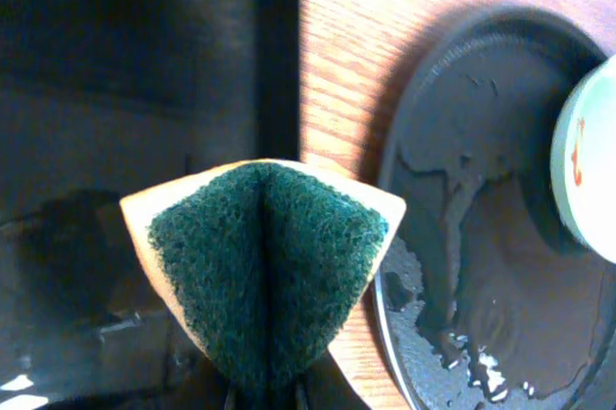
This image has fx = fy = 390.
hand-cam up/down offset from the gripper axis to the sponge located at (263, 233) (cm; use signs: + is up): 3.3
